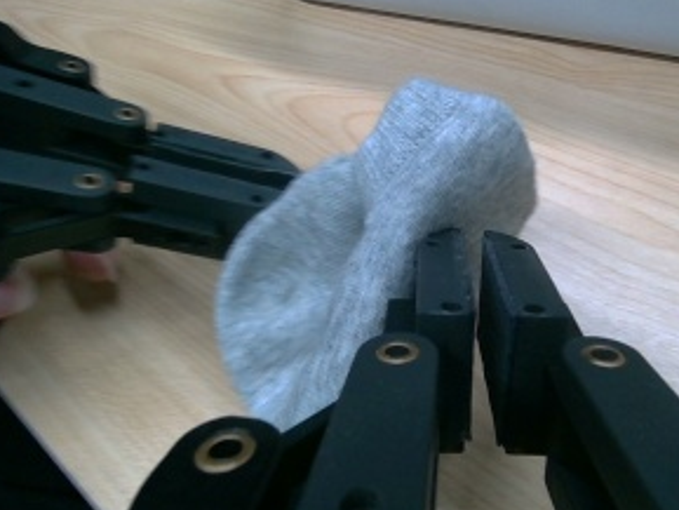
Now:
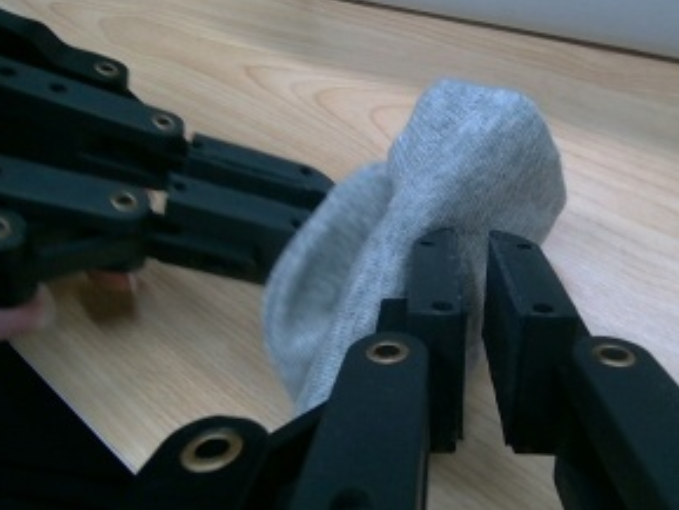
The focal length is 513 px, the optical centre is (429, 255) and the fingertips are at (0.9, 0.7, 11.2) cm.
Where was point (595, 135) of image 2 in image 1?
[571, 137]
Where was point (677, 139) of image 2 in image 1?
[657, 140]
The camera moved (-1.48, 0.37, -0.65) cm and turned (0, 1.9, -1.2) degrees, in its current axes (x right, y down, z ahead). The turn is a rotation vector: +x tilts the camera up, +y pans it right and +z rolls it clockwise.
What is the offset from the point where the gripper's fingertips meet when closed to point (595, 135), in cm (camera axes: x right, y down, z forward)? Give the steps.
In image 1: (571, 137)
Lens distortion: small
Without the rotation = (571, 137) rotated by (0, -1.9, 1.2) degrees = (555, 141)
Parallax in x = 555 − 595 = -40 px
Pixels from centre = 555 − 429 = 126 px
Depth = (focal length × move right − pixels from centre × move ahead) / parallax = (513 × (-1.48) − 126 × (-0.65)) / (-40) = (-759.24 − (-81.9)) / (-40) = -677.34 / (-40) = 16.9 cm
Right of the camera = (x − centre x) × depth / focal length = (595 − 429) × 16.9 / 513 = 5.5 cm
Down from the camera = (y − centre y) × depth / focal length = (135 − 255) × 16.9 / 513 = -4.0 cm
Offset = (right, down, depth) − fingertips = (5.5, -4.0, 16.9) − (0.9, 0.7, 11.2) = (4.6, -4.7, 5.7) cm
Is that point where the fingertips would close? no
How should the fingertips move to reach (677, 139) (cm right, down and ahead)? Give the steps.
In image 1: (657, 140)
Lens distortion: small
Without the rotation = (657, 140) rotated by (0, -1.9, 1.2) degrees = (639, 146)
Parallax in x = 639 − 677 = -38 px
Pixels from centre = 639 − 429 = 210 px
Depth = (focal length × move right − pixels from centre × move ahead) / parallax = (513 × (-1.48) − 210 × (-0.65)) / (-38) = (-759.24 − (-136.5)) / (-38) = -622.74 / (-38) = 16.4 cm
Right of the camera = (x − centre x) × depth / focal length = (677 − 429) × 16.4 / 513 = 7.9 cm
Down from the camera = (y − centre y) × depth / focal length = (139 − 255) × 16.4 / 513 = -3.7 cm
Offset = (right, down, depth) − fingertips = (7.9, -3.7, 16.4) − (0.9, 0.7, 11.2) = (7.0, -4.4, 5.2) cm
Is that point where the fingertips would close? no
